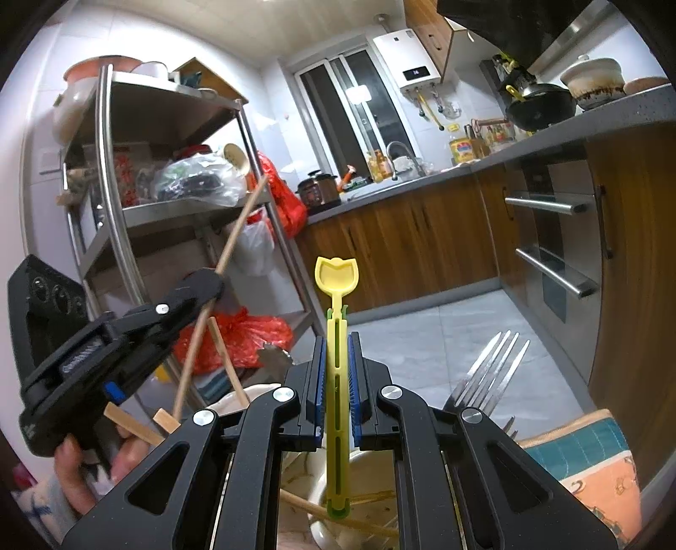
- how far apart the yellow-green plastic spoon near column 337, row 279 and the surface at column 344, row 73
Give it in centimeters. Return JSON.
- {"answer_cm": 246.2}
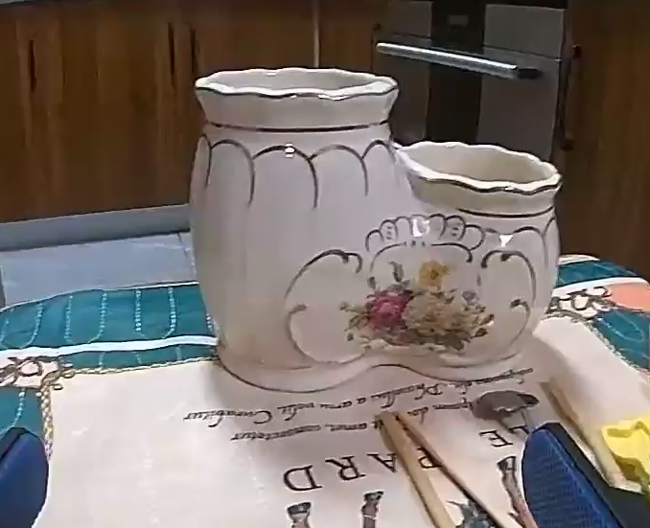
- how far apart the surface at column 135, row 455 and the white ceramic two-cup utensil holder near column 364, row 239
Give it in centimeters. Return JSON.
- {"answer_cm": 12.4}
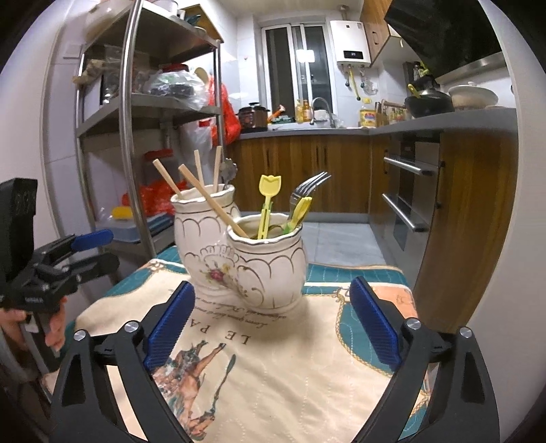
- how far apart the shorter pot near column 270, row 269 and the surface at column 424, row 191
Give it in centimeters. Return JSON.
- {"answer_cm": 71.0}
